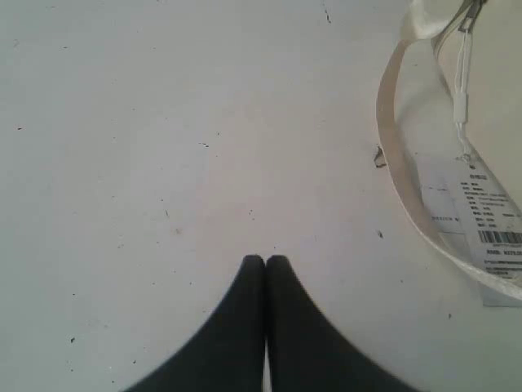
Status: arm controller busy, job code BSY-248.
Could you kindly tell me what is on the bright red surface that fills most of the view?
The surface is off-white, not red; it has dark marks.
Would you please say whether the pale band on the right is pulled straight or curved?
It is curved.
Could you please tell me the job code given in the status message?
The job code is BSY-248.
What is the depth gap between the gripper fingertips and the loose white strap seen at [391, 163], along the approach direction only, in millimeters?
174 millimetres
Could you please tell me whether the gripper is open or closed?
The gripper looks closed, with its two dark fingers together.
